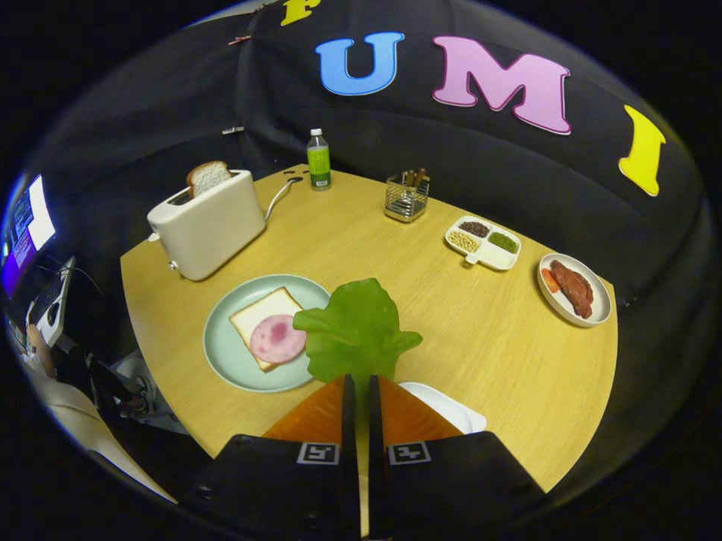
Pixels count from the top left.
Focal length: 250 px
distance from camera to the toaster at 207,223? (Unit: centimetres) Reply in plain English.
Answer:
From the lens, the toaster at 207,223 is about 37.9 centimetres away.
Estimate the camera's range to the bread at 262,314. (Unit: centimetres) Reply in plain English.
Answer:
Along the camera's viewing axis, the bread at 262,314 is 32.5 centimetres out.
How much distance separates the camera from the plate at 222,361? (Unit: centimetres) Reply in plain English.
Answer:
Along the camera's viewing axis, the plate at 222,361 is 28.0 centimetres out.
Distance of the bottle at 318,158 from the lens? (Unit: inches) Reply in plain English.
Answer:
The bottle at 318,158 appears at a camera distance of 24.3 inches.
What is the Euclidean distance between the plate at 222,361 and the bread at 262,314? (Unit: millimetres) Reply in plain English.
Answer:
From the plate at 222,361 to the bread at 262,314 it is 98 millimetres.
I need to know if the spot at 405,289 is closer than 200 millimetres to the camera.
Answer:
no
